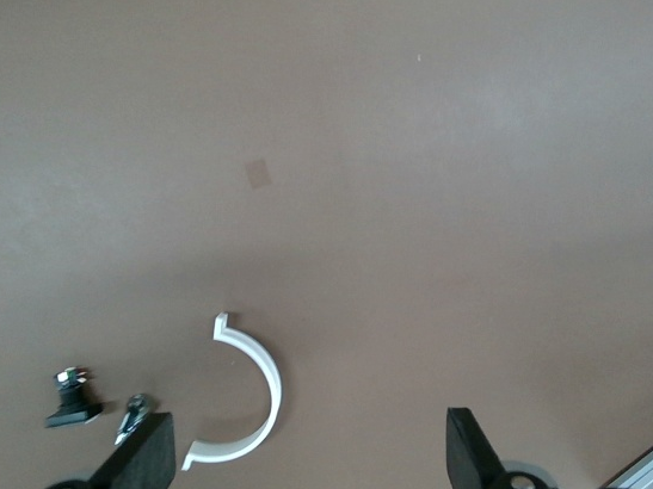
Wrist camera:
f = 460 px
Along the gripper's pointing direction, the white curved clip located at [275, 396] lies ahead of the fingertips by 36.0 centimetres.
Relative to the jaws, the side-to-side position of the white curved clip located at [275, 396] is 6.7 centimetres left.
